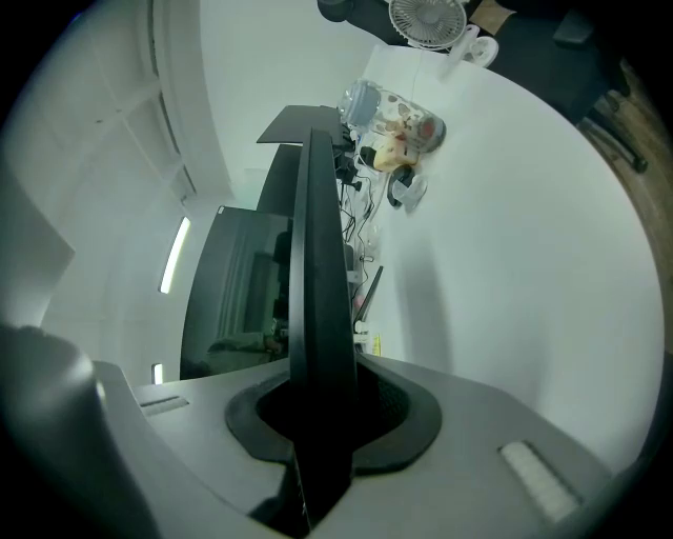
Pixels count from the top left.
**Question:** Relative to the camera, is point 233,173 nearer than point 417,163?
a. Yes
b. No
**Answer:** b

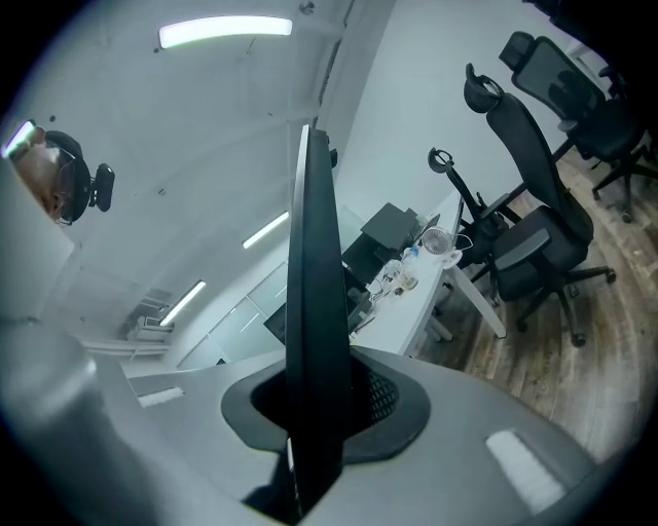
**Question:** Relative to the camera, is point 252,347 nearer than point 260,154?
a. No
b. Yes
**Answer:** a

